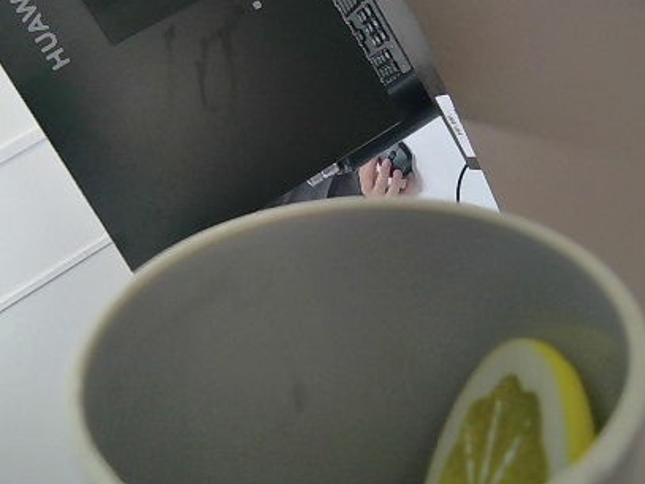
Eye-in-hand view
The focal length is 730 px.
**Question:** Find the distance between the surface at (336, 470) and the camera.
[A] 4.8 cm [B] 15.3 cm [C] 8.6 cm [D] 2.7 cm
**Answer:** [B] 15.3 cm

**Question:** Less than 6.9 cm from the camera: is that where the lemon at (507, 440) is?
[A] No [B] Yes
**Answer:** [A] No

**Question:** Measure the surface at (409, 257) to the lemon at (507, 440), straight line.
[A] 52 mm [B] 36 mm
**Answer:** [B] 36 mm

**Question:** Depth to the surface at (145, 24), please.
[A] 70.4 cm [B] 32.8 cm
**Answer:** [A] 70.4 cm

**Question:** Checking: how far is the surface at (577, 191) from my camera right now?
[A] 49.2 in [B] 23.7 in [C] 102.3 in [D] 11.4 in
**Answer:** [B] 23.7 in

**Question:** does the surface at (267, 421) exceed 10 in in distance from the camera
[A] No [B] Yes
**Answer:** [A] No

